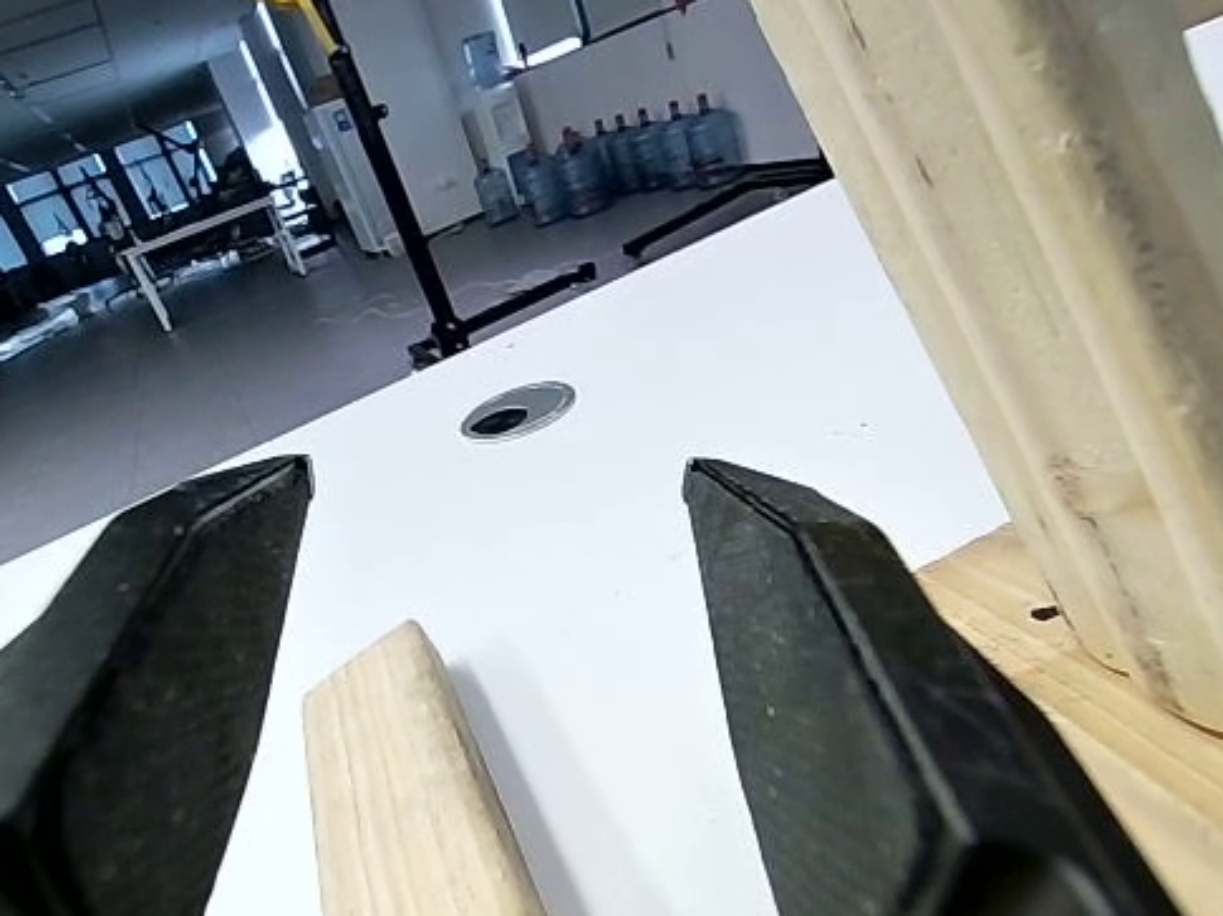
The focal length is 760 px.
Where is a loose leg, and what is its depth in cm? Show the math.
Location: (427, 788)
Endpoints: (319, 862), (494, 790)
Size in pixels = sqrt((494 - 319)**2 + (862 - 790)**2) = 189 px
Real size ~ 3.7 cm
Distance = focal length * real size / size in pixels = 760 * 3.7 / 189 = 14.9 cm
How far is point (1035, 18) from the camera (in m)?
0.073
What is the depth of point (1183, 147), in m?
0.077
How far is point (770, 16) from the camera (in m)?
0.098
